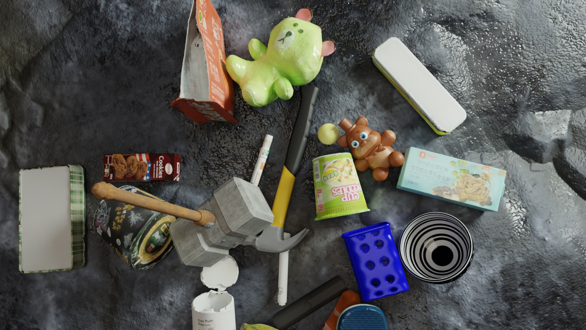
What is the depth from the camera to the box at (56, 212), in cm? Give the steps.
Edge pixels: (52, 166), (52, 271)
Real size across the view ~ 20.4 cm
Size in the image = 271 - 166 = 105 px
Focal length ~ 420 px
Depth = focal length * real size / size in the image = 420 * 20.4 / 105 = 81.6 cm
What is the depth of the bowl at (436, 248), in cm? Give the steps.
Edge pixels: (399, 248), (473, 248)
Real size across the view ~ 12.9 cm
Size in the image = 473 - 399 = 74 px
Depth = focal length * real size / size in the image = 420 * 12.9 / 74 = 73.2 cm
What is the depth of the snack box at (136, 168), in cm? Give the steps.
Edge pixels: (103, 167), (180, 167)
Real size across the view ~ 15.0 cm
Size in the image = 180 - 103 = 77 px
Depth = focal length * real size / size in the image = 420 * 15.0 / 77 = 81.8 cm
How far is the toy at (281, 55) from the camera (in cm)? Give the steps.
Edge pixels: (246, 102), (331, 41)
Real size across the view ~ 19.6 cm
Size in the image = sqrt((331 - 246)**2 + (102 - 41)**2) = 105 px
Depth = focal length * real size / size in the image = 420 * 19.6 / 105 = 78.4 cm
